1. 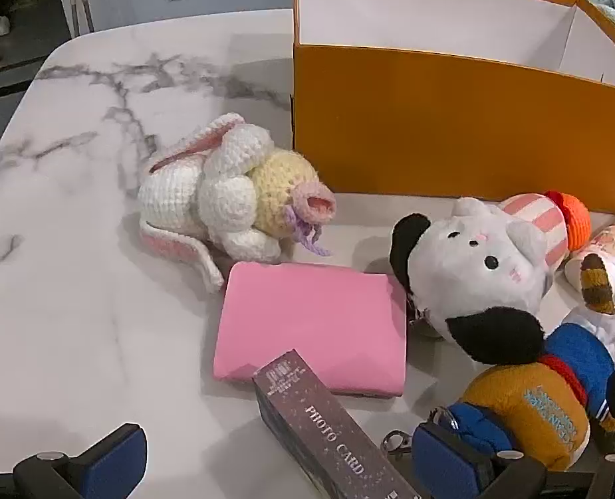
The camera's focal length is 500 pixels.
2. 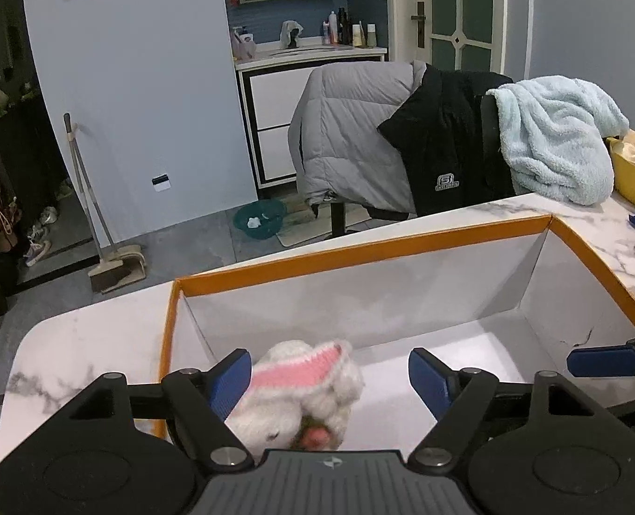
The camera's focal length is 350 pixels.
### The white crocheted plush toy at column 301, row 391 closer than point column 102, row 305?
yep

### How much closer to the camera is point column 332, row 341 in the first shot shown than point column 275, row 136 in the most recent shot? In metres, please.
1.434

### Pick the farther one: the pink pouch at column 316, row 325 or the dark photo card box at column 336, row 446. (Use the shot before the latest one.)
pink pouch

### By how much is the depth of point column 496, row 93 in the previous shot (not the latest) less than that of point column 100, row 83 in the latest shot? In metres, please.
0.893

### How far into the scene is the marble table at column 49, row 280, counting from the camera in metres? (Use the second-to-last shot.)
0.304

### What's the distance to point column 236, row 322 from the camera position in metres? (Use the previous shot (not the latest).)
0.259

